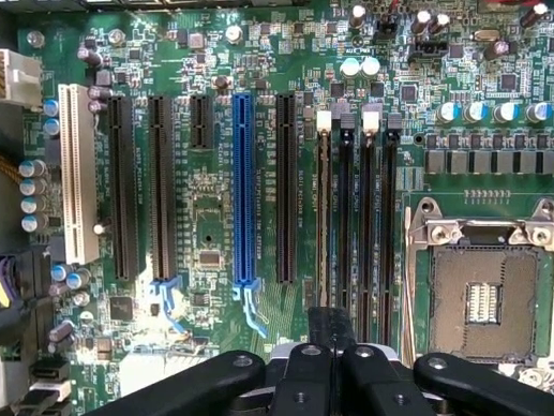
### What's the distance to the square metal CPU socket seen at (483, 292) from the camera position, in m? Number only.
0.199

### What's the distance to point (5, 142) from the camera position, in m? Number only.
0.213

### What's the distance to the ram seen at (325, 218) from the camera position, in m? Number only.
0.201

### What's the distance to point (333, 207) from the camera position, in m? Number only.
0.202

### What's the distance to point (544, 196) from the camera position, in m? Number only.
0.192

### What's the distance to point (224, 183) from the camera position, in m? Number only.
0.208

